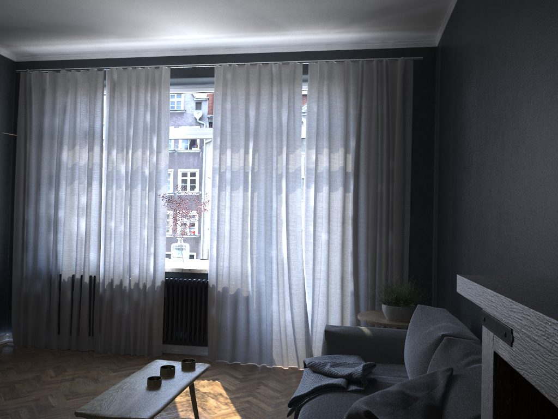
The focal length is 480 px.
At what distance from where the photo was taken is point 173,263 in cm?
477

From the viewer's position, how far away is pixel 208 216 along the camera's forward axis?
4960 mm

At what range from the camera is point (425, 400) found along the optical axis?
65.0 inches

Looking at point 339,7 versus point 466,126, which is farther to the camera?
point 339,7

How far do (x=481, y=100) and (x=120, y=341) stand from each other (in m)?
3.75

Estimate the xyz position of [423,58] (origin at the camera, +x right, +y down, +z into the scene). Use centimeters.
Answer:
(133, -146, 444)

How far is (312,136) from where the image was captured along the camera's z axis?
174 inches

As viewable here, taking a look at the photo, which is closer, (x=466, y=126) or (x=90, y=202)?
(x=466, y=126)

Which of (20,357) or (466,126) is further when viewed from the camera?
(20,357)

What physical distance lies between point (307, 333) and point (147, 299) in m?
1.54

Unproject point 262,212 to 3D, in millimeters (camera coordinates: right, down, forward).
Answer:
(-149, -44, 4474)

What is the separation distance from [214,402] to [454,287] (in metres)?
1.89

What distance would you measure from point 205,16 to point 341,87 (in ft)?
4.37

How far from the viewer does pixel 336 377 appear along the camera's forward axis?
272 cm

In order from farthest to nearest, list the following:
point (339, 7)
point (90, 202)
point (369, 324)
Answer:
1. point (90, 202)
2. point (369, 324)
3. point (339, 7)

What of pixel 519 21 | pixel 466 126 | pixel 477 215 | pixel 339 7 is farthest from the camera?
pixel 339 7

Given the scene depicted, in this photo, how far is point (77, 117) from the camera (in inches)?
190

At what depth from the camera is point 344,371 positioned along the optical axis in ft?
8.70

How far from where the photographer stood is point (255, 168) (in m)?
4.45

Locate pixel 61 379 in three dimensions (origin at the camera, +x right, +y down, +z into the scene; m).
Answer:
(-1.74, 1.30, 3.88)

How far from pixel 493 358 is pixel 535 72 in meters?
1.44

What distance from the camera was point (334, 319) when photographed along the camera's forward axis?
14.2 feet

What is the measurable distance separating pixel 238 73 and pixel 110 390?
3246 millimetres
